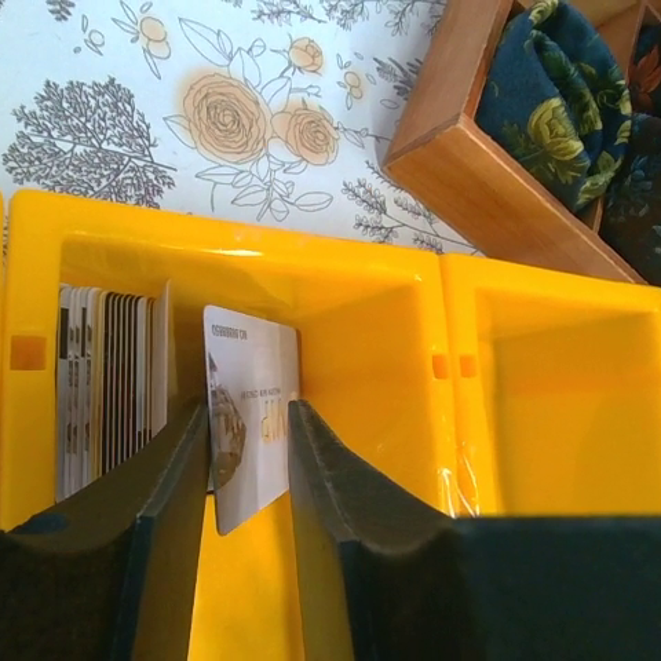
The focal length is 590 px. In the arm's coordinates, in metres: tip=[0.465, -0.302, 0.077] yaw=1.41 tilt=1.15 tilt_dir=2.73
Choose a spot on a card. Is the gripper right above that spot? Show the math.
Card: at (249, 344)
Spot straight below the gripper: (246, 411)
Offset right in the picture: about 0.004 m
Offset up in the picture: about 0.019 m
Picture right, in the arm's axes = (cos(yaw), sin(yaw)) = (cos(1.41), sin(1.41)) = (0.160, 0.987)
Picture up, in the arm's axes = (-sin(yaw), cos(yaw)) = (-0.987, 0.160)
Move = offset right * picture right + offset up * picture up = 0.004 * (0.160, 0.987) + 0.019 * (-0.987, 0.160) = (-0.018, 0.007) m
New position = tip + move = (0.465, -0.302) + (-0.018, 0.007) = (0.447, -0.295) m
Length of the move = sqrt((-0.018)^2 + 0.007^2) = 0.019 m
Lined up (within 0.02 m)? 0.019 < 0.02, so yes
